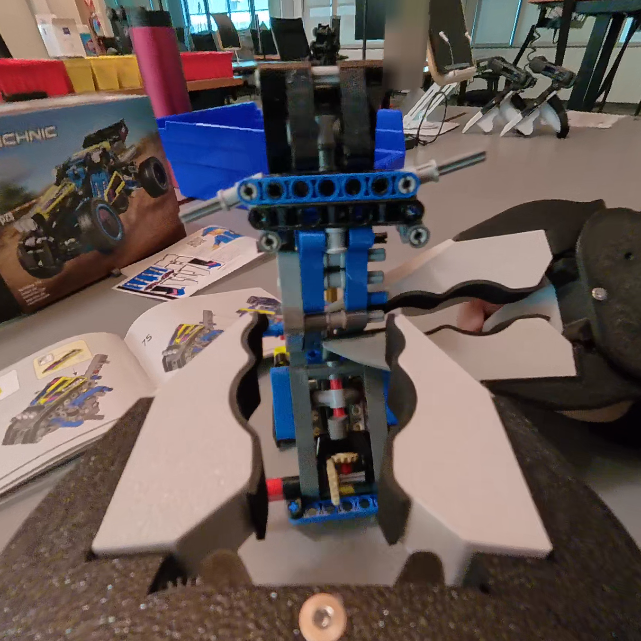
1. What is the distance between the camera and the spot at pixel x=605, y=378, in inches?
5.9 inches
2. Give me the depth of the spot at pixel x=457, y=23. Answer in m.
1.117 meters
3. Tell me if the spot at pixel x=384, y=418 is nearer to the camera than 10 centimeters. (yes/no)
No
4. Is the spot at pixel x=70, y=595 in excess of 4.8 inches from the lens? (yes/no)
No
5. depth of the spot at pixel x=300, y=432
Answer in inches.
6.1 inches
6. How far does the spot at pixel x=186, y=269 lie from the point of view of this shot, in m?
0.392 meters
